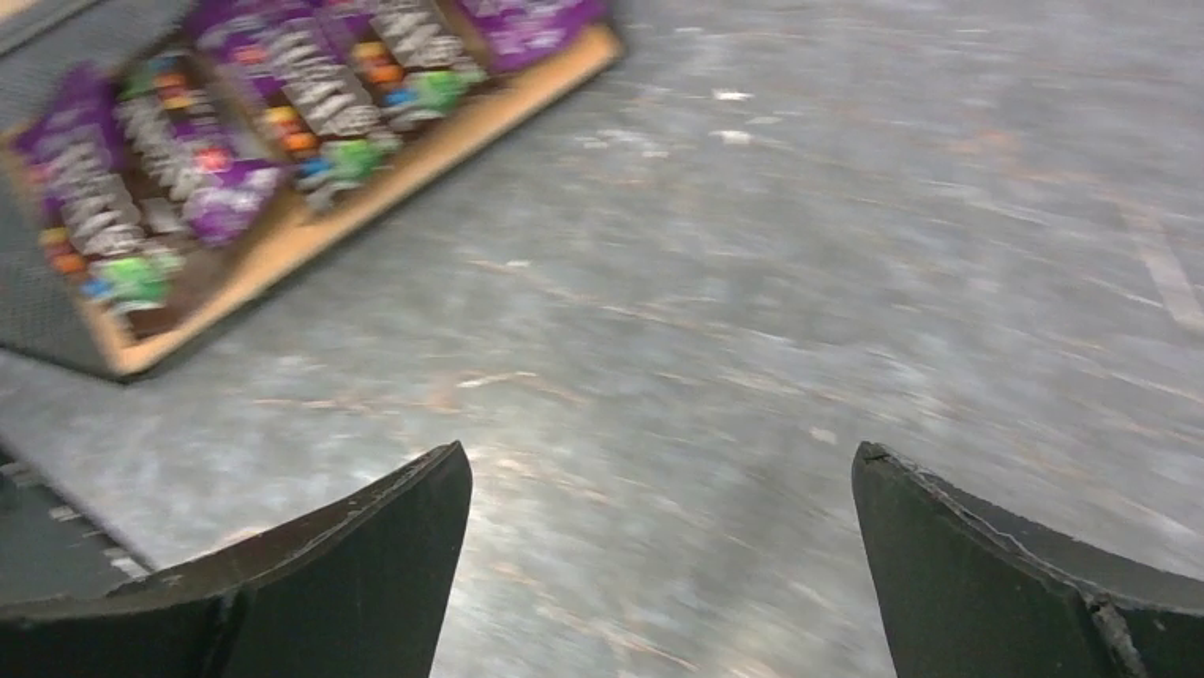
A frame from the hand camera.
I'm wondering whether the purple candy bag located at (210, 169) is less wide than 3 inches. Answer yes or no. yes
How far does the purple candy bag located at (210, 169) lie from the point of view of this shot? 12.0 inches
